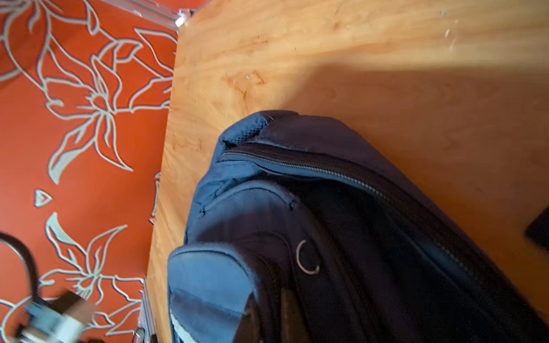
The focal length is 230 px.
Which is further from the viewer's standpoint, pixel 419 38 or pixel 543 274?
pixel 419 38

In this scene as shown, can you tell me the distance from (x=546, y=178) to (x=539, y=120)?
0.023m

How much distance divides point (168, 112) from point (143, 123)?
8.8 cm

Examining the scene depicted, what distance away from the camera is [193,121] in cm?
46.5

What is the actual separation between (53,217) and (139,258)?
0.833 ft

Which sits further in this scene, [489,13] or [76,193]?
[76,193]

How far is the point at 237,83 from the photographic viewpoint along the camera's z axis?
32.1cm

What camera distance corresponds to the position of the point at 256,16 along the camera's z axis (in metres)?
0.291

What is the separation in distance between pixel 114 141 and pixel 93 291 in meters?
0.432

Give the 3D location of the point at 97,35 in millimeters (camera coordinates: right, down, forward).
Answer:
(-430, -309, 555)

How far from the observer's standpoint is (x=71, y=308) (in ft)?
0.828

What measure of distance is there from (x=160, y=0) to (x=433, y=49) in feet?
2.117

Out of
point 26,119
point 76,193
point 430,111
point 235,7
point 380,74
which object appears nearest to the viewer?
point 430,111

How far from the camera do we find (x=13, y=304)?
0.593 m

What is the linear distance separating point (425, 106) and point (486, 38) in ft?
0.119

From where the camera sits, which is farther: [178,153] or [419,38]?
[178,153]

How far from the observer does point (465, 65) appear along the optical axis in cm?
12.0

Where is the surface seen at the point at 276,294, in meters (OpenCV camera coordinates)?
(0.001, 0.046, 0.092)

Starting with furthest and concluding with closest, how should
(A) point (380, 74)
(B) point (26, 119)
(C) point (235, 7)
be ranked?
(B) point (26, 119) > (C) point (235, 7) > (A) point (380, 74)

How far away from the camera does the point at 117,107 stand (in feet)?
2.006

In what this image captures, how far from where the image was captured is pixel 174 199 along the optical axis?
535 mm

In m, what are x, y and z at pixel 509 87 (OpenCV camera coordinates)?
(0.106, -0.036, 0.107)

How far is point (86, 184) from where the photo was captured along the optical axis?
0.615 meters
